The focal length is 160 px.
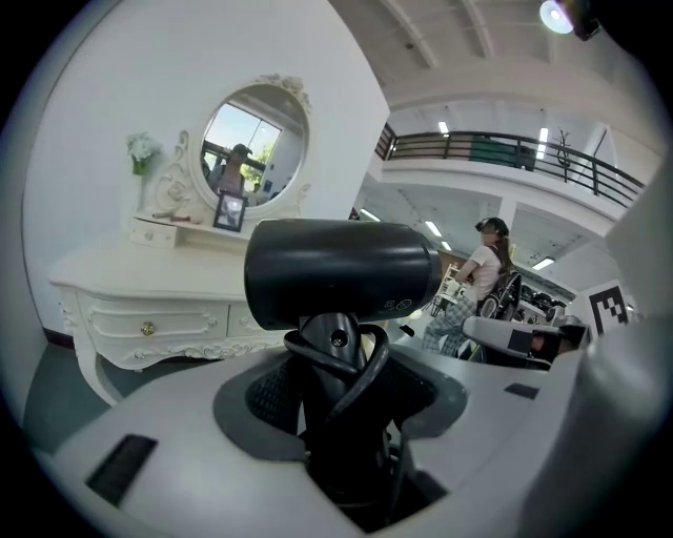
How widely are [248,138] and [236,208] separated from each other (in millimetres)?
321

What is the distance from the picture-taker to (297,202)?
74.7 cm

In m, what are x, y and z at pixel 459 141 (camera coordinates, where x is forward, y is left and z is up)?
(2.132, -2.345, 2.462)

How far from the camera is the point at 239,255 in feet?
1.945

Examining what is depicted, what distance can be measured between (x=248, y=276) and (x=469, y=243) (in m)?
5.968

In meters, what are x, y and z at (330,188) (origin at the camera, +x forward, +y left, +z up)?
(0.859, 0.042, 0.458)

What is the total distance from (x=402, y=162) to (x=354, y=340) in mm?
3747

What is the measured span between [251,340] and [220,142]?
30.04 inches

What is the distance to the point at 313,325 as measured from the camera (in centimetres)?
8.9

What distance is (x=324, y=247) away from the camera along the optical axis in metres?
0.094

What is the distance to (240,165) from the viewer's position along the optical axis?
545 millimetres

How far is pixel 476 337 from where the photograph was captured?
0.132 m

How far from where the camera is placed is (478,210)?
2512mm

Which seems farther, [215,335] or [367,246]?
[215,335]

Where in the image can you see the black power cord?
(374, 370)

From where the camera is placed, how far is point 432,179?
2.445 m

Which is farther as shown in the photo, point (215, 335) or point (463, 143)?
point (463, 143)
